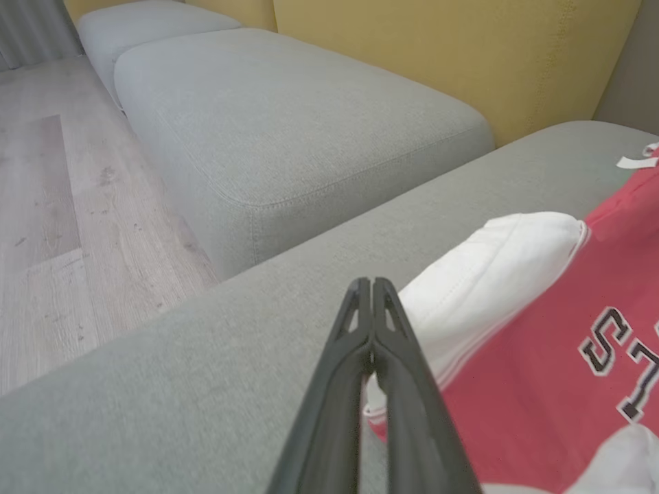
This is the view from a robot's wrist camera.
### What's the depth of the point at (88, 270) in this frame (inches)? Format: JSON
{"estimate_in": 35.6}

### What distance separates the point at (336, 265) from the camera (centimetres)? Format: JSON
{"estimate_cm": 31.0}

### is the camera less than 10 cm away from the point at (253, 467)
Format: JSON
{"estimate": false}

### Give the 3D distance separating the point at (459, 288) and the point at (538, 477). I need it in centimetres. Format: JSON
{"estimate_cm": 12.2}

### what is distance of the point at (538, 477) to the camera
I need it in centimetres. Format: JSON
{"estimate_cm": 15.5}

